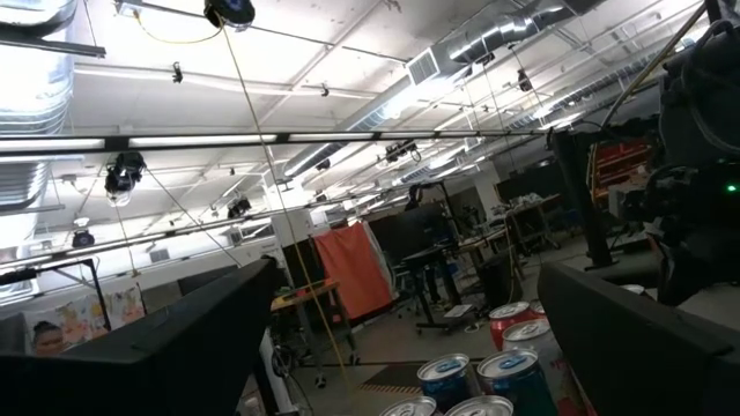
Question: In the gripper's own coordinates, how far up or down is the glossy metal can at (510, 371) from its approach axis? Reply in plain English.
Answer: In the gripper's frame, the vertical correction needed to align with the glossy metal can at (510, 371) is 168 mm down.

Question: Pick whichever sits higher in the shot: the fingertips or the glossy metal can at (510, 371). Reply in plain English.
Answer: In the shot, the fingertips appear higher than the glossy metal can at (510, 371).

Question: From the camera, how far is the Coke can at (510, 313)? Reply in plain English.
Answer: The photo places the Coke can at (510, 313) at a depth of 482 mm.

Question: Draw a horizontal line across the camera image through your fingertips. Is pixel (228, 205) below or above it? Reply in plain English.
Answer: In the camera image, pixel (228, 205) is above the fingertips.

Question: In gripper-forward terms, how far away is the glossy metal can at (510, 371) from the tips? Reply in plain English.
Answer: Measured along the approach axis, the fingertips are short of the glossy metal can at (510, 371) by 142 mm.

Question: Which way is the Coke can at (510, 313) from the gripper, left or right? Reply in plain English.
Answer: For alignment with the Coke can at (510, 313), the direction of travel is right.

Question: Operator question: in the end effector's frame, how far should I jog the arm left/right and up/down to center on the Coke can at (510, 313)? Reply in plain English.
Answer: To line the gripper up with the Coke can at (510, 313) in its own frame, it should move 166 mm right and 233 mm down.

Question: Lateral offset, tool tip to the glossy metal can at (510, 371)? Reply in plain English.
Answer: The off-center distance of the glossy metal can at (510, 371) from the gripper centerline is 100 mm right.

